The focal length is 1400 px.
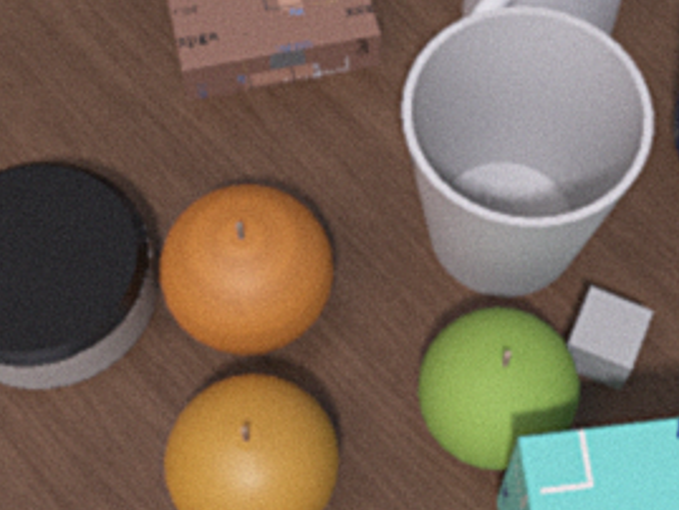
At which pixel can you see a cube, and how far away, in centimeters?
(607, 337), 53.5 centimeters

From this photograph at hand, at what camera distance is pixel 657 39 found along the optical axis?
61.9 centimetres

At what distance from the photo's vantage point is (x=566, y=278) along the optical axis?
0.57m

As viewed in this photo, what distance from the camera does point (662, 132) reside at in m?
0.60

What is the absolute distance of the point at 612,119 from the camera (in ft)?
1.72

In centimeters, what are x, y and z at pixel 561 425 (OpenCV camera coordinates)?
(8.1, 6.2, 50.7)

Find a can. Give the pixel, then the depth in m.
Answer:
[39,273], 0.540 m

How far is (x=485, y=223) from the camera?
48.2cm

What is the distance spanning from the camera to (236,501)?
1.597 ft

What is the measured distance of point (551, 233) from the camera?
0.48 metres

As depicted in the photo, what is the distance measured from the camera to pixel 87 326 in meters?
0.53

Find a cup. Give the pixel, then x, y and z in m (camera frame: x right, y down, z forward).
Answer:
[521, 142], at (0.076, -0.047, 0.577)
